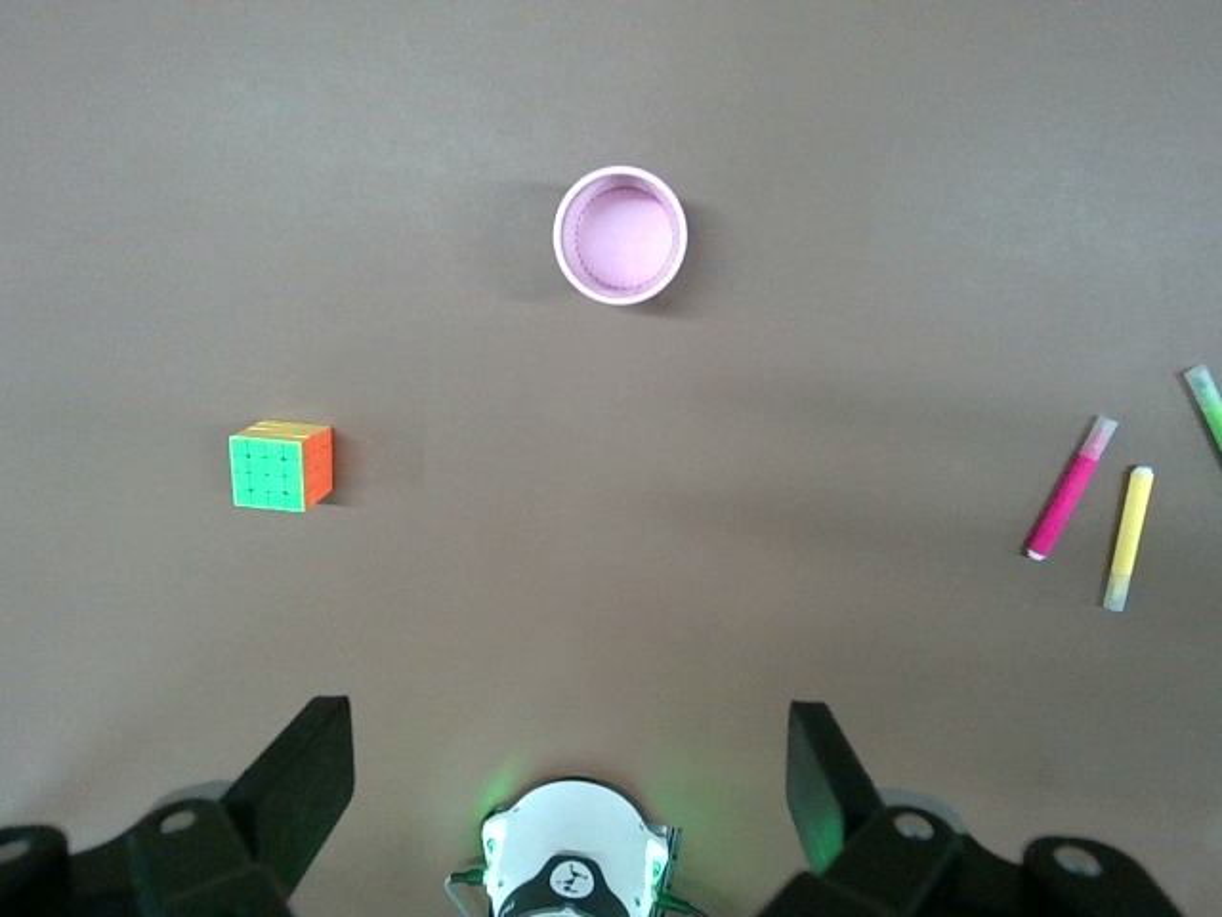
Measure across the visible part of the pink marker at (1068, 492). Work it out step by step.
Physical span ≈ 13.1 cm
Edges: (1034, 558), (1108, 419)
Span in pixels = sqrt((1108 - 1034)^2 + (558 - 419)^2) = 157 px
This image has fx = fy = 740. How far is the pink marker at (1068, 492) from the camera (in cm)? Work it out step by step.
Distance from the camera = focal length * physical span / span in pixels = 740 * 13.1 / 157 = 61.7 cm
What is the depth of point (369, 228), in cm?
59.5
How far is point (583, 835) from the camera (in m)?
0.698
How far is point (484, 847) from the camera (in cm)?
76.1
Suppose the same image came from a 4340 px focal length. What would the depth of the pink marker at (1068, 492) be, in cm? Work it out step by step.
Distance from the camera = focal length * physical span / span in pixels = 4340 * 13.1 / 157 = 362.1 cm
